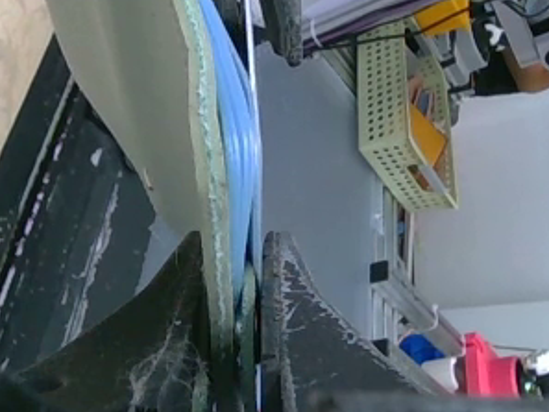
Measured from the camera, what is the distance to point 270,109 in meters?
0.869

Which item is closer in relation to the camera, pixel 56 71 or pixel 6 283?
pixel 6 283

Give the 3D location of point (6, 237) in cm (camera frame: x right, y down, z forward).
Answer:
(-18.9, 2.1, 51.2)

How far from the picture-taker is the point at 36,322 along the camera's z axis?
50.5 cm

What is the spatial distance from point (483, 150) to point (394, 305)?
104.75 inches

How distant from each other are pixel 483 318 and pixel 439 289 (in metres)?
0.276

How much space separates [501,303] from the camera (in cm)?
304.2

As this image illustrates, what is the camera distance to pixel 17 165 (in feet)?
1.744

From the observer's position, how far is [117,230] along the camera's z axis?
23.22 inches

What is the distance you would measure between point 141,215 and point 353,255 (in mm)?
411

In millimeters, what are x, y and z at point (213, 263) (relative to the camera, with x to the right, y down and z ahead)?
(-10, 9, 115)

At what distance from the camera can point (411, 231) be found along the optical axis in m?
3.472

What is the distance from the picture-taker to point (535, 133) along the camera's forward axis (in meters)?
3.394

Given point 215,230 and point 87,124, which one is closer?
point 215,230

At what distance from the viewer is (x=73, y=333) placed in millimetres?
527

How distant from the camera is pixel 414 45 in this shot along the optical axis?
121.0 centimetres

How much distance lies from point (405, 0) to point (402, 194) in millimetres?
323

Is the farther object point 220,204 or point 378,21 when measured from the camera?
point 378,21

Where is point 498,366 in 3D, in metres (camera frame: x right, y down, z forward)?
(0.344, 0.244, 1.130)

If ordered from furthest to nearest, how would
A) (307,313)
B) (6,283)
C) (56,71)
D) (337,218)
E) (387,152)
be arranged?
(387,152) → (337,218) → (56,71) → (6,283) → (307,313)

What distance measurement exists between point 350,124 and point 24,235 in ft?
2.088

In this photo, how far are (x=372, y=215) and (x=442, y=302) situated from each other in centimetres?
229.4

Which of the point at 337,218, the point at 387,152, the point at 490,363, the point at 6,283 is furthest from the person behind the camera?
the point at 490,363
